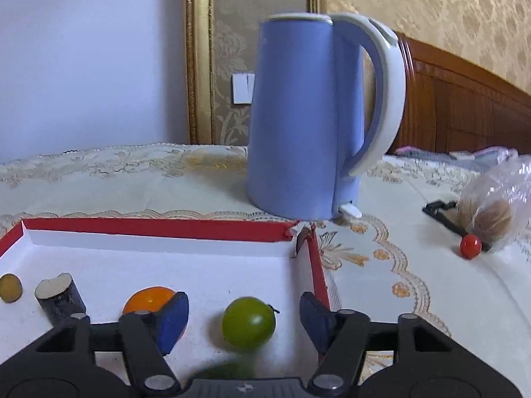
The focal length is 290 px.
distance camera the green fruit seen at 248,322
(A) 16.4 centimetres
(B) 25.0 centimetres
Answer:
(A)
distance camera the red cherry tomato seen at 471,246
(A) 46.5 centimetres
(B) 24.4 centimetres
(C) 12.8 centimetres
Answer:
(B)
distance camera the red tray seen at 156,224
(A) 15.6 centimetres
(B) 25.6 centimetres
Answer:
(B)
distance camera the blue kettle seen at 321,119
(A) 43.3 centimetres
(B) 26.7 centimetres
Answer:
(B)
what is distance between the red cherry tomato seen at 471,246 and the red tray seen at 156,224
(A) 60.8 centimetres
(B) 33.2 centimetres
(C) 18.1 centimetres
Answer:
(B)
